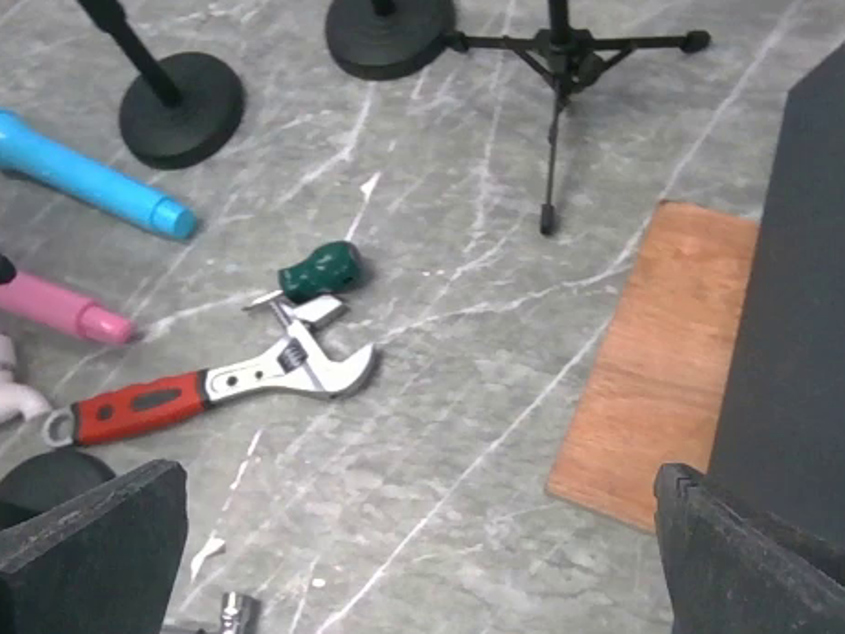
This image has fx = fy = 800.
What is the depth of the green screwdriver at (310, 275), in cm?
59.0
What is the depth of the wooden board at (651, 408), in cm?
54.3
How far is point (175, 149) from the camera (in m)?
0.643
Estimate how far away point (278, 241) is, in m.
0.613
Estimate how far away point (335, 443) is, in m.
0.549
